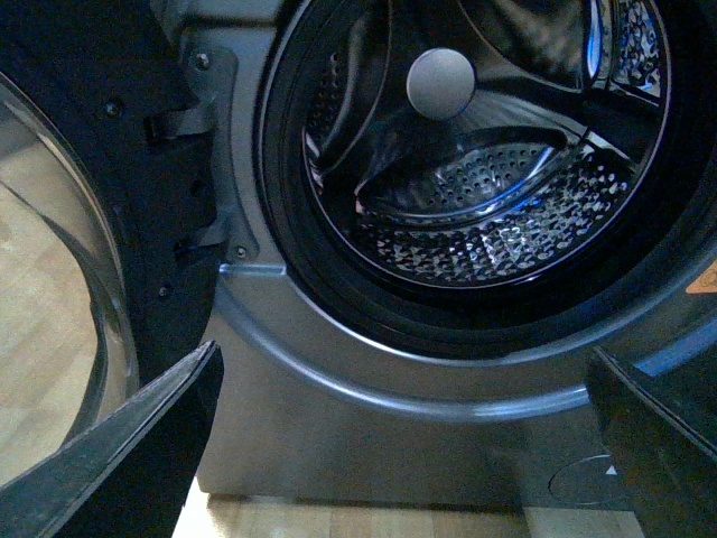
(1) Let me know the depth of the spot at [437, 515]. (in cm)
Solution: 61.0 cm
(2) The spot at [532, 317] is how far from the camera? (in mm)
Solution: 460 mm
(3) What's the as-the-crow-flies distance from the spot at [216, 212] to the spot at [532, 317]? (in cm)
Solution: 32.5 cm
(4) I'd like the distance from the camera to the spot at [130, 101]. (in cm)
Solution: 25.1 cm
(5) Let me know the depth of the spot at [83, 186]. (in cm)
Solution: 23.5 cm
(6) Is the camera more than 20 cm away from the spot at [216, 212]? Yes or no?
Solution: yes
